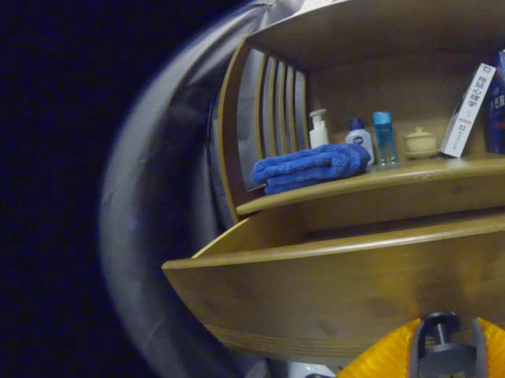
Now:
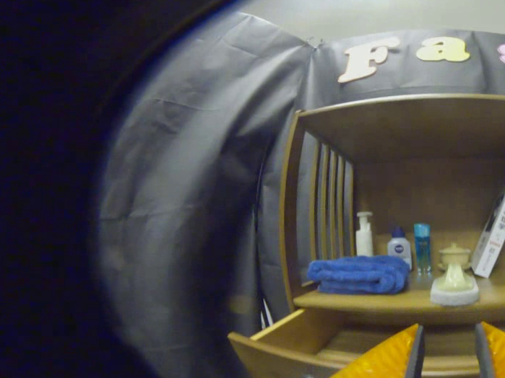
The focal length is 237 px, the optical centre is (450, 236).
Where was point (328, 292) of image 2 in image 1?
[275, 191]
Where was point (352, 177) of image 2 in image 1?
[304, 85]
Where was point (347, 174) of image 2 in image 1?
[298, 82]
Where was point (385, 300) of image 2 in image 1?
[338, 183]
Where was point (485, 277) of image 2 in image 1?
[455, 156]
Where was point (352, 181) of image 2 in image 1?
[304, 89]
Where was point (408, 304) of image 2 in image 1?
[364, 180]
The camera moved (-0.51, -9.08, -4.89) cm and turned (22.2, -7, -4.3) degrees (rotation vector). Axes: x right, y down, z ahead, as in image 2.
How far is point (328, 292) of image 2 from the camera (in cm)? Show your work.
Same point in image 1: (275, 191)
Lens distortion: too large to triangulate
Depth ~ 37.5 cm
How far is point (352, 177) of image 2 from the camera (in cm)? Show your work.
Same point in image 1: (304, 85)
Lens distortion: too large to triangulate
Depth ~ 64.2 cm
